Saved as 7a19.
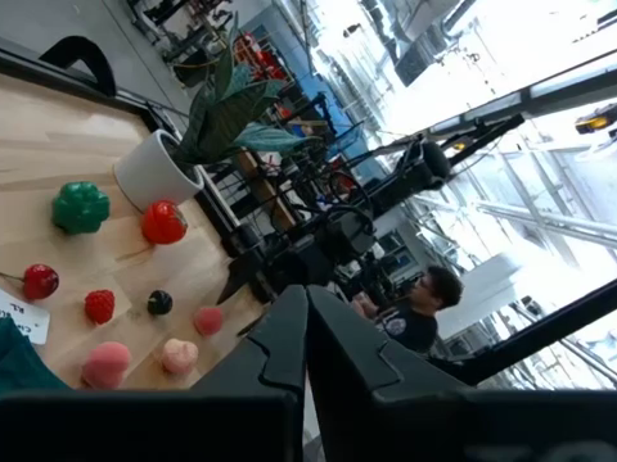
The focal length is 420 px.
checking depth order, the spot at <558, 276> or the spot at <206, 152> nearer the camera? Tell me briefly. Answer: Should be the spot at <206, 152>.
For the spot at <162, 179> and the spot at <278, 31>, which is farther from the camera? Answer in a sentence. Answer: The spot at <278, 31> is farther.
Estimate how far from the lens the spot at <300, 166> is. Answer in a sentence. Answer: The depth is 2.01 m.
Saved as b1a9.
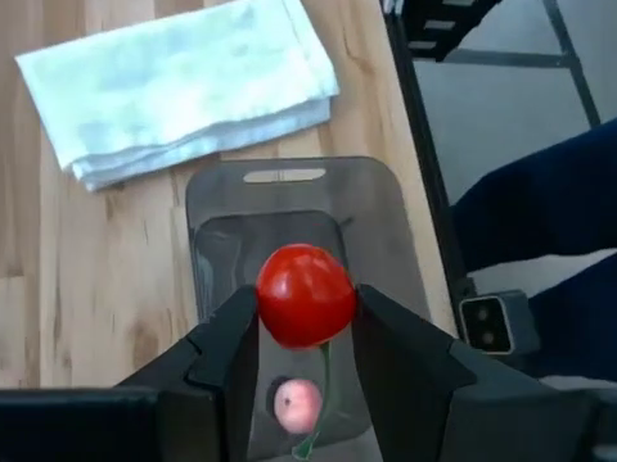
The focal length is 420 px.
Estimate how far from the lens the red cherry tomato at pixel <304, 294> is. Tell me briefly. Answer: About 0.10 m.
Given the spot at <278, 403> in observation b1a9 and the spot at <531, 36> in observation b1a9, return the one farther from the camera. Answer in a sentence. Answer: The spot at <531, 36> in observation b1a9 is further.
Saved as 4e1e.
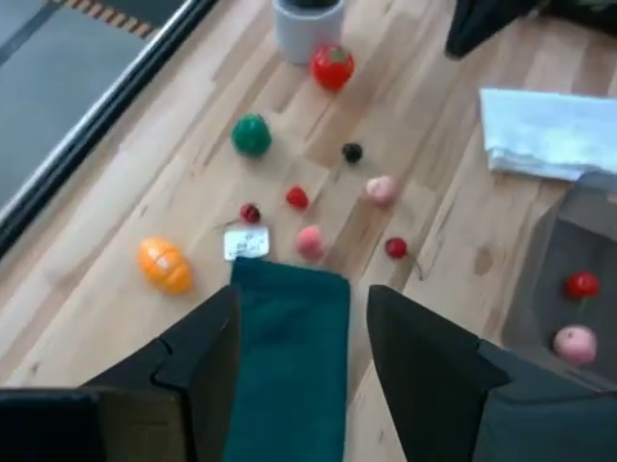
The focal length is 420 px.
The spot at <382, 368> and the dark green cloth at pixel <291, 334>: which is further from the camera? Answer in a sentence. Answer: That would be the dark green cloth at pixel <291, 334>.
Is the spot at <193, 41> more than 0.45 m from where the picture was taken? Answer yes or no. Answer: Yes.
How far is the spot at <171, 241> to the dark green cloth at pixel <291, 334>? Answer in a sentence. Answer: I get 0.17 m.
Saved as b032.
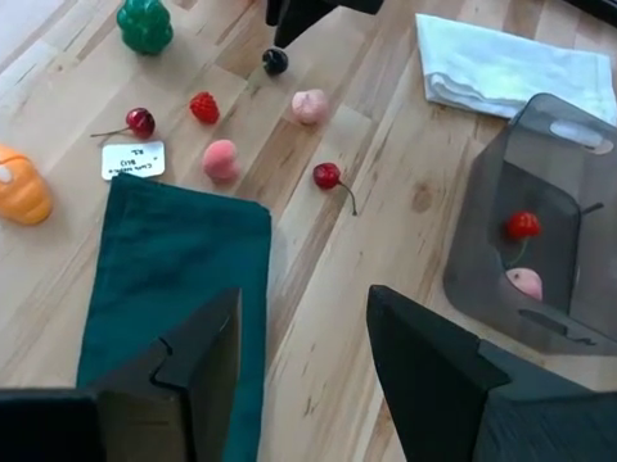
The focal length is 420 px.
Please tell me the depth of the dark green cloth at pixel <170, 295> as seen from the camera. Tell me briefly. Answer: 0.29 m from the camera.
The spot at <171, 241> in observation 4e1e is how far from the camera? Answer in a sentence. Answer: I'd estimate 0.46 m.
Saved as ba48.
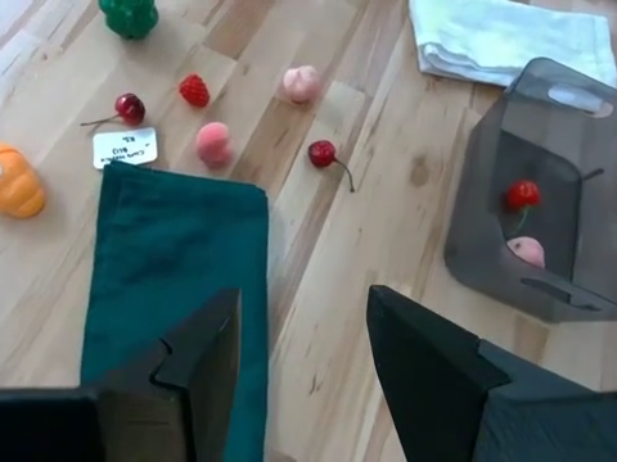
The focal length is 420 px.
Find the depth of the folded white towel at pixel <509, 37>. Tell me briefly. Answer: About 0.48 m.
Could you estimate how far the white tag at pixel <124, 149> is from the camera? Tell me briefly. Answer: Approximately 0.33 m.
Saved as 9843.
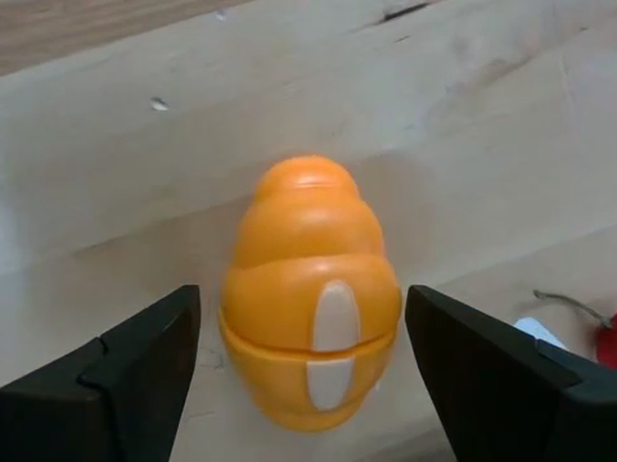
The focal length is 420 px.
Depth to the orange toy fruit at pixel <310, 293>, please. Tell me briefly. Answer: Close to 0.09 m.
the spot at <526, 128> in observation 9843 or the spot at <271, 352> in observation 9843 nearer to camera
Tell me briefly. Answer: The spot at <271, 352> in observation 9843.
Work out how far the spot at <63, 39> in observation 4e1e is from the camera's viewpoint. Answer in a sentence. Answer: It's roughly 1.80 m from the lens.
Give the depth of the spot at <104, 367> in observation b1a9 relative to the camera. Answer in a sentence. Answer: I'd estimate 0.27 m.
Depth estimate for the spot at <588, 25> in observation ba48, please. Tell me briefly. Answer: Depth: 0.52 m.
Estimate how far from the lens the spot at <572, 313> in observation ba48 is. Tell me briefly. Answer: About 0.34 m.
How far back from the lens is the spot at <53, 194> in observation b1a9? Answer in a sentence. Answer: The camera is 0.29 m from the spot at <53, 194> in observation b1a9.
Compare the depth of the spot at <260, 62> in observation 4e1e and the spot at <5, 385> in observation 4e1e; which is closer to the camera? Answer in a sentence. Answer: That's the spot at <5, 385> in observation 4e1e.
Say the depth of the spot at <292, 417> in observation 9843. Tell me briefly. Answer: Close to 0.10 m.
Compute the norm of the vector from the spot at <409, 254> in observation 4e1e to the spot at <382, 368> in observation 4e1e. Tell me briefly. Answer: Estimated: 0.38 m.
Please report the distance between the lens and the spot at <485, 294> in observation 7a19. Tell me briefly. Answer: About 4.17 m.
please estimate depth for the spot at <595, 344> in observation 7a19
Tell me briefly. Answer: About 3.81 m from the camera.
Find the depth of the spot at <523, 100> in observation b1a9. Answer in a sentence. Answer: I'd estimate 1.92 m.
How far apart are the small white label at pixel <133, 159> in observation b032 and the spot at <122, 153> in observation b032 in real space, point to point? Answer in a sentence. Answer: That's roughly 0.01 m.
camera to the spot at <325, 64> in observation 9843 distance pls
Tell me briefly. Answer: Roughly 0.10 m from the viewpoint.
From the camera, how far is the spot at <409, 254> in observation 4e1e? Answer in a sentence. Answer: It's roughly 0.47 m from the lens.
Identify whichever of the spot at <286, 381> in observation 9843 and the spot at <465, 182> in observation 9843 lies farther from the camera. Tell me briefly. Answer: the spot at <465, 182> in observation 9843
